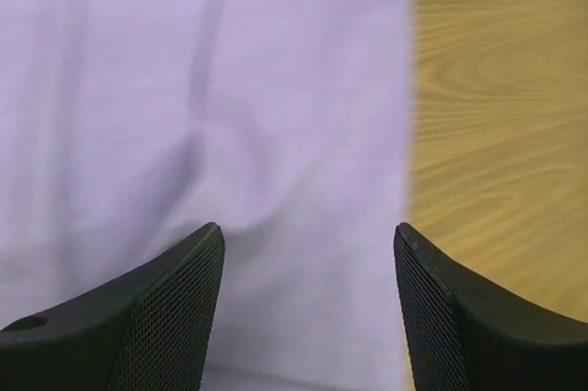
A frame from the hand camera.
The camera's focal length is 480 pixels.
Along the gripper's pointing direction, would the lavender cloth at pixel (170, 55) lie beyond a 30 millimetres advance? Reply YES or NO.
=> YES
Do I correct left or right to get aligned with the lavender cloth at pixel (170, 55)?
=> left
